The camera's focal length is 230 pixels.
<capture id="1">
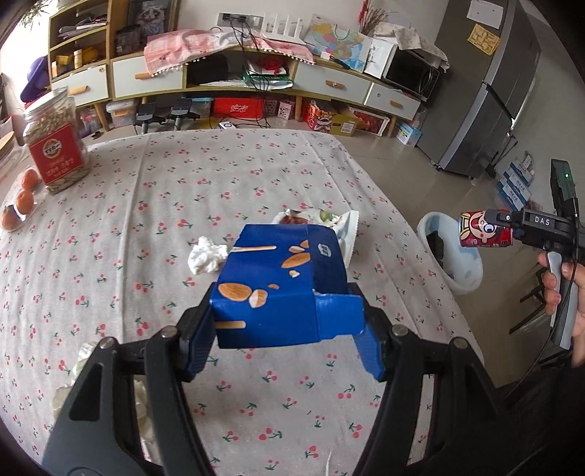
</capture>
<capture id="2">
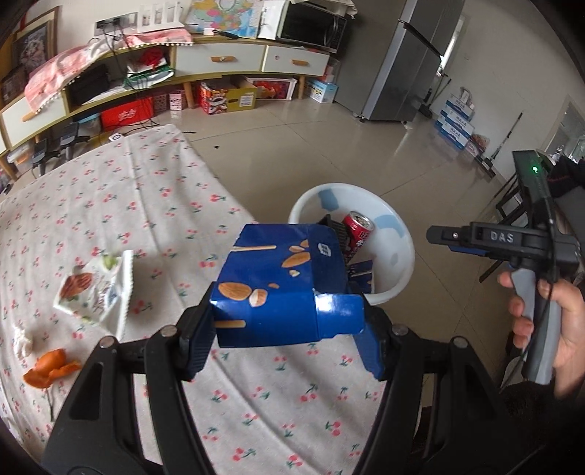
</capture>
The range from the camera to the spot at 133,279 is 17.3 cm.
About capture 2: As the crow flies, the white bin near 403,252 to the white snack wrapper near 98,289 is 37.9 cm.
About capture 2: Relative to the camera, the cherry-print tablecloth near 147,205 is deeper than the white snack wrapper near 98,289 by 7.1 cm.
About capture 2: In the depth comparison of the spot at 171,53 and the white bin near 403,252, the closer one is the white bin near 403,252.
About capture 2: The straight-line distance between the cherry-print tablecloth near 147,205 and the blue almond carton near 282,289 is 21.0 cm.
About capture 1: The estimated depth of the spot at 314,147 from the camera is 40.2 cm.
